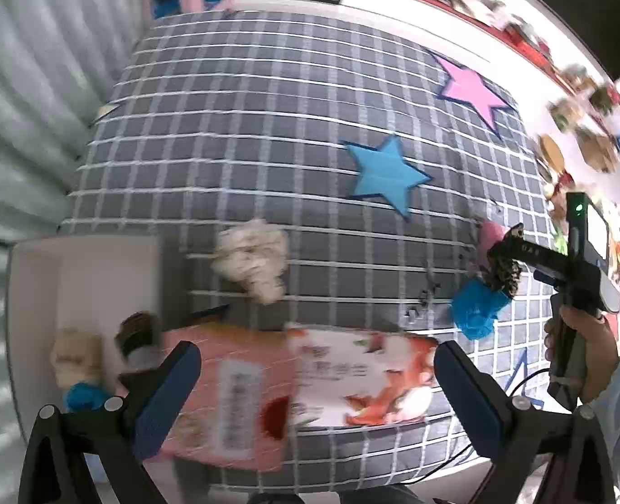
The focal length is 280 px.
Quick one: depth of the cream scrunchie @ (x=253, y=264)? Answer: I'd say 9.8 inches.
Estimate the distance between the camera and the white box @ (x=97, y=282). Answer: About 9.9 inches.
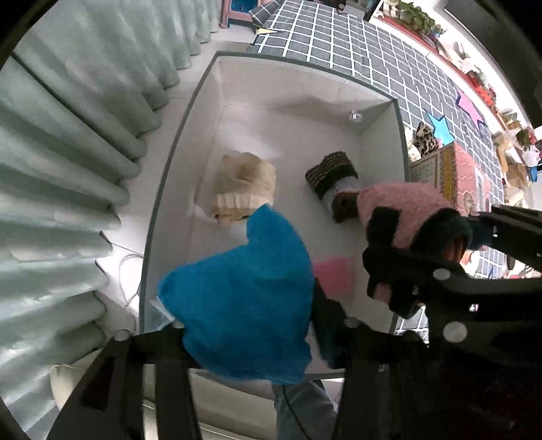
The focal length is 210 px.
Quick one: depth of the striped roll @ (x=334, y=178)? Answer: I'd say 7.8 inches.
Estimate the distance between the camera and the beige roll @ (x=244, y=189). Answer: About 7.6 inches.
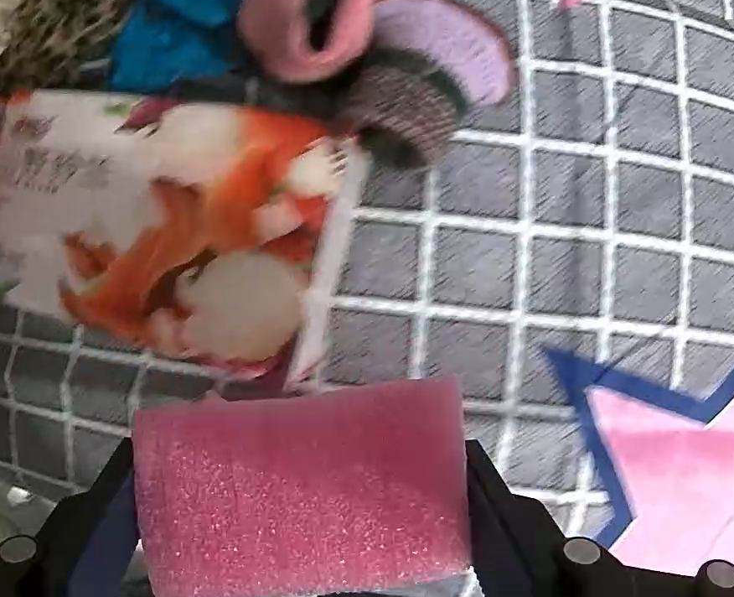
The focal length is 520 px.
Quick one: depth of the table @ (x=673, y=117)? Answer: I'd say 8.1 inches.
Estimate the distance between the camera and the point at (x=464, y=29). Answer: About 6.8 inches.
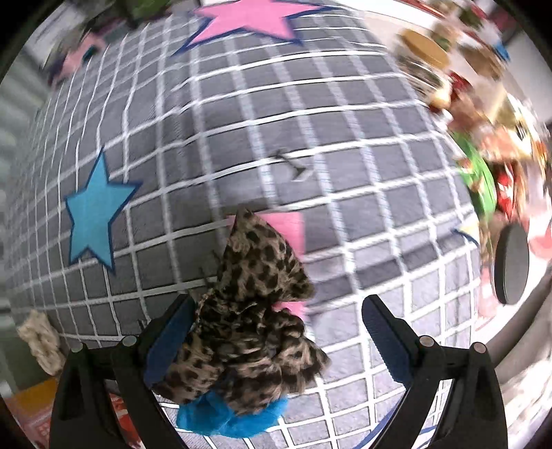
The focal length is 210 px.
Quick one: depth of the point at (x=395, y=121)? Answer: I'd say 5.7 inches.
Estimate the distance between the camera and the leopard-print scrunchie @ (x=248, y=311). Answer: About 4.0 inches.
